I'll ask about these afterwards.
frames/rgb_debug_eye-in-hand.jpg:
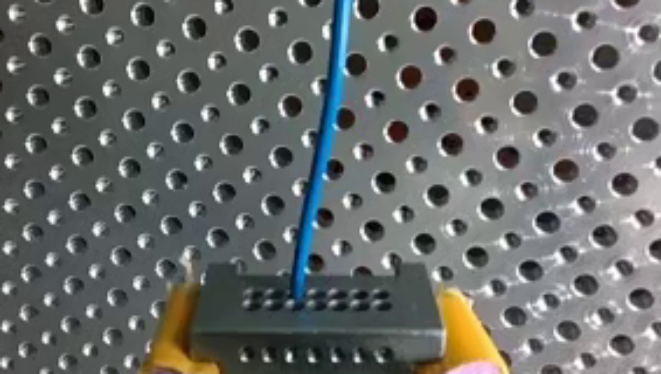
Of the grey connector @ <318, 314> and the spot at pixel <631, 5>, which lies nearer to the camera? The grey connector @ <318, 314>, I think.
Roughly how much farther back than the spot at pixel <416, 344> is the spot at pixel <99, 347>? Close to 19.6 cm.
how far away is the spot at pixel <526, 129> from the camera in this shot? Its depth is about 25.0 cm.
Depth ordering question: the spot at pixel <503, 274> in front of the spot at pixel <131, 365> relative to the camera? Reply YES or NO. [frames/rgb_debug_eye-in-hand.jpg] YES
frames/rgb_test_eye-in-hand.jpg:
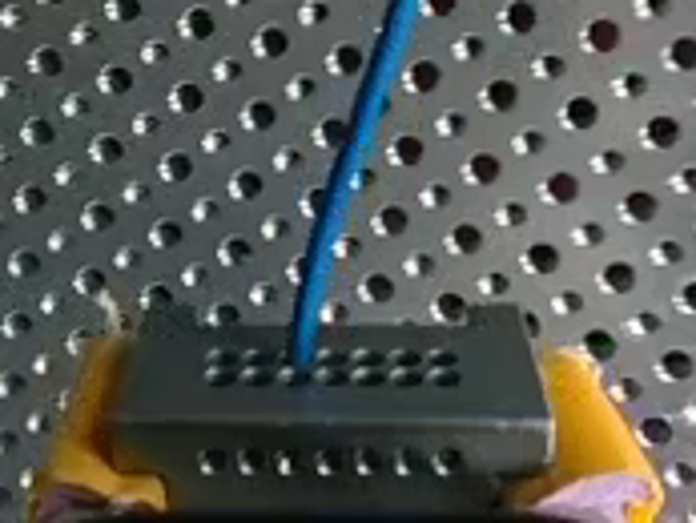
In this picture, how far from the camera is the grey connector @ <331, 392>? Close to 12.0 cm.
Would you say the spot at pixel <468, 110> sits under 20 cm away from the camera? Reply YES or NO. NO
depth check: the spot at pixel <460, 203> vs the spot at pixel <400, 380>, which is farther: the spot at pixel <460, 203>
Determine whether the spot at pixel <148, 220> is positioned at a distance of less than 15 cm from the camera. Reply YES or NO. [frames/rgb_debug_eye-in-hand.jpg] NO
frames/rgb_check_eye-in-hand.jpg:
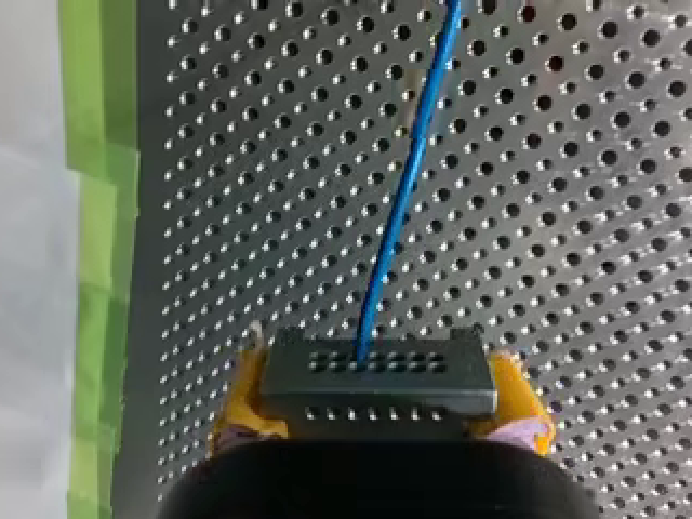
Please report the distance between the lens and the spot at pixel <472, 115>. 35.3 cm, roughly.
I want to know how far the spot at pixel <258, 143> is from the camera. It's 39.3 cm away.
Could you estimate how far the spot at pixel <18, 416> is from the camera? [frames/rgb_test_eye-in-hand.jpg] Depth: 36.5 cm.
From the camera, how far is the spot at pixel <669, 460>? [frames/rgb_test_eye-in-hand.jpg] About 33.3 cm from the camera.
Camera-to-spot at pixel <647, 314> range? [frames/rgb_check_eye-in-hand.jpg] Close to 37.0 cm.
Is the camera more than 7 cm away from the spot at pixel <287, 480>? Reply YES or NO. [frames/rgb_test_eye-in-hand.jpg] YES
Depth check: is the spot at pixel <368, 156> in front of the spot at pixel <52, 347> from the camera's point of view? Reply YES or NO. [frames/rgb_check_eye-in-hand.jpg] YES
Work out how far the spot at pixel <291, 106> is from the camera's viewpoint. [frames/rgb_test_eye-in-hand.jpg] Somewhere near 31.5 cm.
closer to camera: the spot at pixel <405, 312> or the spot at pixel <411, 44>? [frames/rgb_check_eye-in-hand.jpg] That would be the spot at pixel <411, 44>.
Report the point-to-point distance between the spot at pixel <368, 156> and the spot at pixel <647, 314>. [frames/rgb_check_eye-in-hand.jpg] Best guess: 18.5 cm.
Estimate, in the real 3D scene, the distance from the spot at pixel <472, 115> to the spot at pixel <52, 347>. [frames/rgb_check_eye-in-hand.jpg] Roughly 36.6 cm in a straight line.
